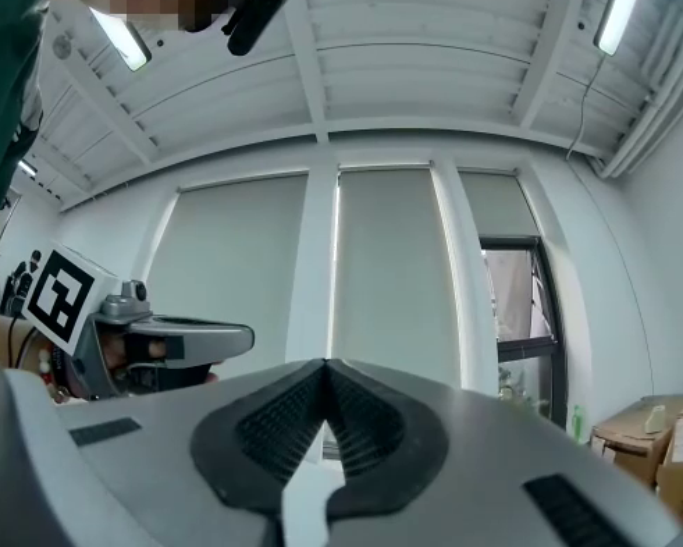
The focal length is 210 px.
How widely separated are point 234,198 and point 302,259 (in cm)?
92.7

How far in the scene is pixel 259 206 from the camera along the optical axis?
1.504 meters

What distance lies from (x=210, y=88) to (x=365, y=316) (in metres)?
1.988

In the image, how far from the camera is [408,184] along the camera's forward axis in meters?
1.497

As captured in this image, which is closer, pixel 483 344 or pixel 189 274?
pixel 483 344

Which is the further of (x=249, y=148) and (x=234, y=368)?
(x=249, y=148)

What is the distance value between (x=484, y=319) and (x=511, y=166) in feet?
4.711

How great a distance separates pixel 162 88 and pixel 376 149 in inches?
72.14

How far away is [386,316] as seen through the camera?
48.04 inches

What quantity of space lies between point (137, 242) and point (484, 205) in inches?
117.23

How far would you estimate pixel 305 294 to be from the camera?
1150mm

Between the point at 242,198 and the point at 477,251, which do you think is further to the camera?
the point at 242,198

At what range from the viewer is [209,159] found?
161.1 centimetres

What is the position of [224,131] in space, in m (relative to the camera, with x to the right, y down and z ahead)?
(-1.023, -1.226, 1.430)

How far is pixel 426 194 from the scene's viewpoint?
1.459m

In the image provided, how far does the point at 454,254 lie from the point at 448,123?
0.996 meters

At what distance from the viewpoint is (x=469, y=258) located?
108.6 cm

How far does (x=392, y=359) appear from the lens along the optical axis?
3.744ft

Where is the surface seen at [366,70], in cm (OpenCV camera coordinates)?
(19.1, -137.1, 104.7)

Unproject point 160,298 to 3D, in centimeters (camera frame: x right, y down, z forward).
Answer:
(-140.7, 23.1, 132.9)

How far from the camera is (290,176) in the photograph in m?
1.571
